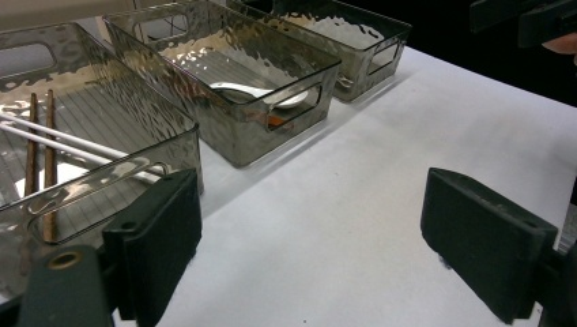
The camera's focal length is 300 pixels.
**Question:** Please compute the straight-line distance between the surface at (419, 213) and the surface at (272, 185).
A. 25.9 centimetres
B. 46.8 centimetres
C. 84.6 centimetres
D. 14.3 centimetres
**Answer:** D.

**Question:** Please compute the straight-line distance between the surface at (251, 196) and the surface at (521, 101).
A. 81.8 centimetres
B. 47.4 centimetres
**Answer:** B.

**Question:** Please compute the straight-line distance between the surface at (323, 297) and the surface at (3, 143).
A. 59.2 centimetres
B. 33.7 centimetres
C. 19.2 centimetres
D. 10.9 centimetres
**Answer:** B.

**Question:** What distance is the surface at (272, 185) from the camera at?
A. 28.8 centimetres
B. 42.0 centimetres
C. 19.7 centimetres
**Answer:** A.

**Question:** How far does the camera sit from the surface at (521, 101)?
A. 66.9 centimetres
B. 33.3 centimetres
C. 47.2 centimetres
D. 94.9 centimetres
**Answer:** C.

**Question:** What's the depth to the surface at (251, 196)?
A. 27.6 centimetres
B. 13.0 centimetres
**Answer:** A.

